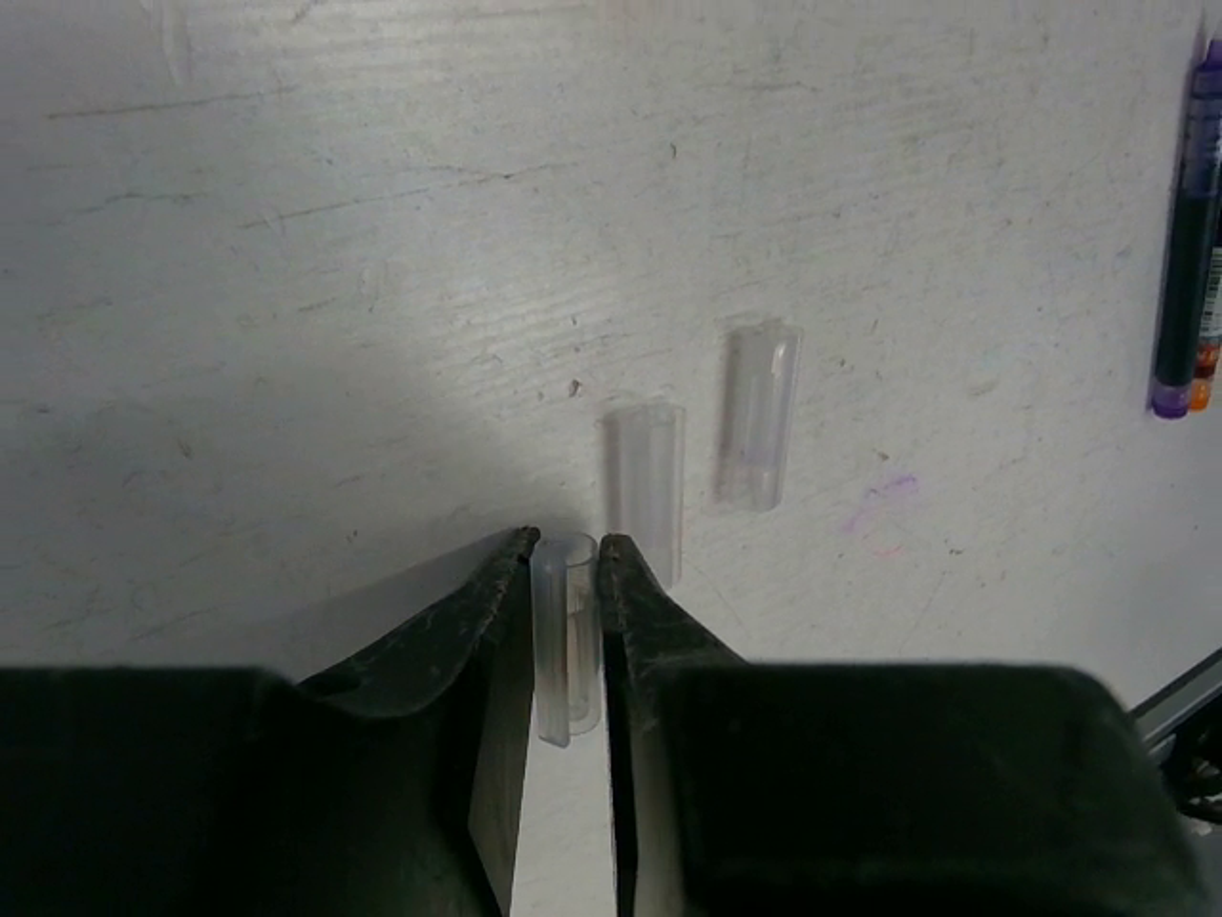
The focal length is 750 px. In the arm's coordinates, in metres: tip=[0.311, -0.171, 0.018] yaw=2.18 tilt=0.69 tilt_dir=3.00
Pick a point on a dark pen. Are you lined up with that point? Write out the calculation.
Dark pen: pixel (1192, 230)
Where the gripper would land, going straight down: (568, 548)
Offset right in the picture ≈ 0.198 m
Offset up in the picture ≈ 0.053 m
Picture right, in the arm's axes = (cos(yaw), sin(yaw)) = (cos(2.18), sin(2.18)) = (-0.572, 0.820)
Picture up, in the arm's axes = (-sin(yaw), cos(yaw)) = (-0.820, -0.572)
Move = offset right × picture right + offset up × picture up = 0.198 × (-0.572, 0.820) + 0.053 × (-0.820, -0.572) = (-0.157, 0.132) m
Goal = tip + move = (0.311, -0.171) + (-0.157, 0.132) = (0.154, -0.039) m
Distance to move = √((-0.157)² + 0.132²) = 0.205 m
Lined up (within 0.02 m)? 0.205 ≥ 0.02, so no
